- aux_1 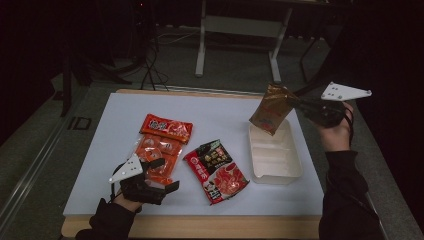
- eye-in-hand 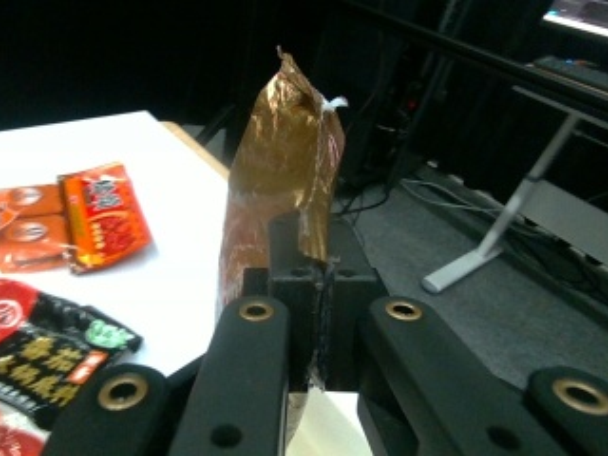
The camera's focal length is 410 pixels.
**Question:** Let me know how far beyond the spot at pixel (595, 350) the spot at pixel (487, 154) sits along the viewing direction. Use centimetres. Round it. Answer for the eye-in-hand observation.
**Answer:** 56 centimetres.

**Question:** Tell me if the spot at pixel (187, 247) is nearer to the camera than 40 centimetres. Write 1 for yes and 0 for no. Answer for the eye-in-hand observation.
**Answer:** 0

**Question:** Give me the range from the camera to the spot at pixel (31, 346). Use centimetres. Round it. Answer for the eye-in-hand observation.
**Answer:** 33 centimetres.

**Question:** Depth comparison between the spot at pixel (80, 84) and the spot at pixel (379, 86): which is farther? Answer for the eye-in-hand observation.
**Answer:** The spot at pixel (379, 86).

